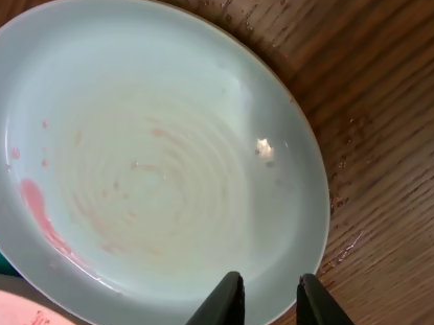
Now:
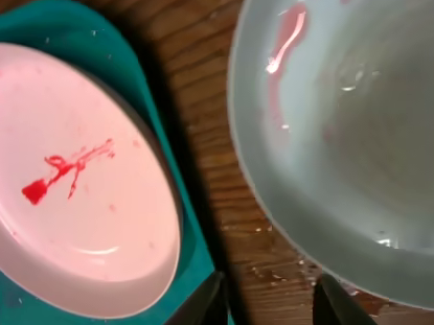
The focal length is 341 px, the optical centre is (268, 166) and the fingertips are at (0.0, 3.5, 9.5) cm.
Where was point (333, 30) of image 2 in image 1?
[55, 183]
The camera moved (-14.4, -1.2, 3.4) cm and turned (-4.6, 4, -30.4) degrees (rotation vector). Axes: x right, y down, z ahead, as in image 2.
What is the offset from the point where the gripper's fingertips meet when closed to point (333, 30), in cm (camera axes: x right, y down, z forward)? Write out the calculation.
In image 1: (55, 183)
Lens distortion: small
With the camera's turn undone = (55, 183) rotated by (4.6, -4, 30.4) degrees = (48, 34)
Shift in x = 48 - 333 = -285 px
Pixels from centre = 48 - 268 = -220 px
Depth = (focal length * move right - pixels from centre * move ahead) / shift = (341 * (-14.4) - (-220) * 3.4) / (-285) = (-4910.4 - (-748)) / (-285) = -4162.4 / (-285) = 14.6 cm
Right of the camera = (x - centre x) * depth / focal length = (333 - 268) * 14.6 / 341 = 2.8 cm
Down from the camera = (y - centre y) * depth / focal length = (30 - 166) * 14.6 / 341 = -5.8 cm
Offset = (right, down, depth) - fingertips = (2.8, -5.8, 14.6) - (0.0, 3.5, 9.5) = (2.8, -9.3, 5.1) cm
Would closing now pinch that exact spot? no
